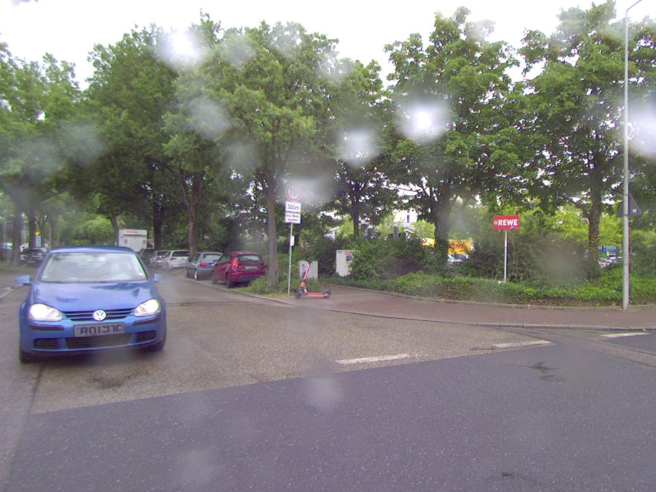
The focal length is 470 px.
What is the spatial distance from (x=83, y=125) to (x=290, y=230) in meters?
12.3

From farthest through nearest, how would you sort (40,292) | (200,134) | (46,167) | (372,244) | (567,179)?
1. (46,167)
2. (372,244)
3. (567,179)
4. (200,134)
5. (40,292)

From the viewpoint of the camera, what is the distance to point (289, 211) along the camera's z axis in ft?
50.5

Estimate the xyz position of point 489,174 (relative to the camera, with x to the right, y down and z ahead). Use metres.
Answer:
(5.76, -2.43, 16.48)

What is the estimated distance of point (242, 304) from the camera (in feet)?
38.0

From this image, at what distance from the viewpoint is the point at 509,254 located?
1491 centimetres

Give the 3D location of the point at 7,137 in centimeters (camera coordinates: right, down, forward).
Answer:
(-1687, -551, 2552)

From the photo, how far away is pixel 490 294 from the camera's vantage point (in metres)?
13.4

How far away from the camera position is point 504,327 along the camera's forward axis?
907cm

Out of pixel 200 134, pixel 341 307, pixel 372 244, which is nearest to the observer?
pixel 341 307

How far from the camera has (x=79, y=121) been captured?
961 inches

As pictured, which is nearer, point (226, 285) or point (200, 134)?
point (200, 134)

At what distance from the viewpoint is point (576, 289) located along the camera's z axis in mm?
13136

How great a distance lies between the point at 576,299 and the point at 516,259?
2047 millimetres

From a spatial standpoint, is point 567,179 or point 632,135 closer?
point 632,135

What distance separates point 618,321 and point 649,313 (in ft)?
5.97

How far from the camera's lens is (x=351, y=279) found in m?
18.1

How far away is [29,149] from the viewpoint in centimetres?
2538

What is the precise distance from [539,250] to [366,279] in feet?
19.7

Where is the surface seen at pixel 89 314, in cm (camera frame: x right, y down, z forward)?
(-291, 80, 586)

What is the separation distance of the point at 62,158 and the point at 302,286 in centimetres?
1890

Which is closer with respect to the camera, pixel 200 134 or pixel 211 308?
pixel 211 308

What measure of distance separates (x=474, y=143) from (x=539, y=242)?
375cm
